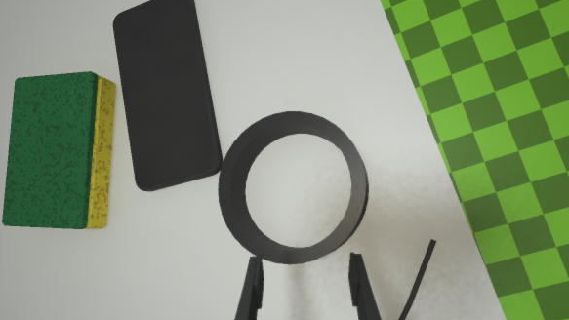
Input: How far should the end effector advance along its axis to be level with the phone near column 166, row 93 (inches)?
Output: The phone near column 166, row 93: 6 in.
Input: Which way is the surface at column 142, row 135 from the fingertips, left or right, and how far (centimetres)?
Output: Best guess: 12 cm to the left.
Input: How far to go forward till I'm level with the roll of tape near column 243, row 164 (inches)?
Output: Roughly 4 in ahead of the tips.
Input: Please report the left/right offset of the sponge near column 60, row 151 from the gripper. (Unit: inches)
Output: Looks like 7 in to the left.
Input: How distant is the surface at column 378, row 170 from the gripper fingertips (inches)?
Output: 4 in in a straight line.
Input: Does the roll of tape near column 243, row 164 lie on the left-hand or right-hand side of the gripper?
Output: Easy: left.
